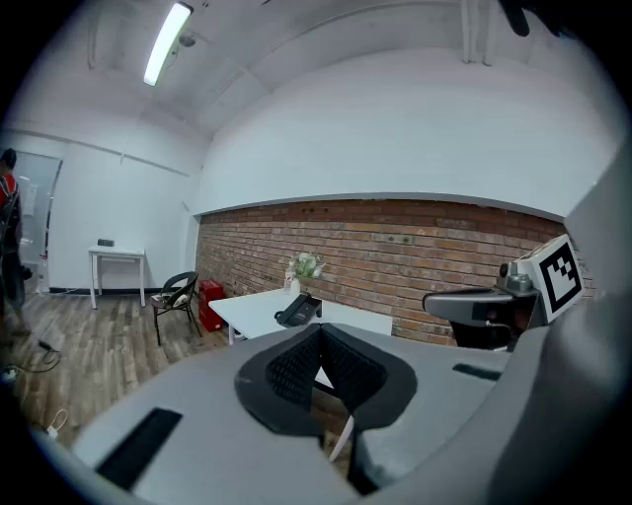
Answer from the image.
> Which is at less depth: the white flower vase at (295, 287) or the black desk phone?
I'd say the black desk phone.
